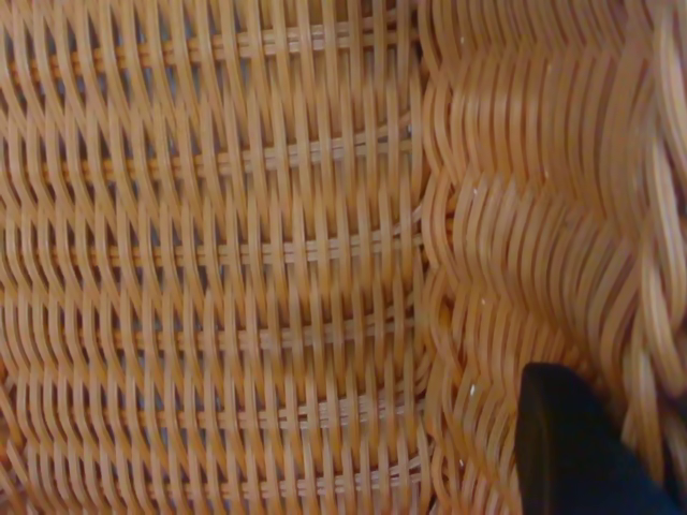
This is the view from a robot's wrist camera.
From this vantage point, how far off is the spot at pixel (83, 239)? Close to 0.181 m.
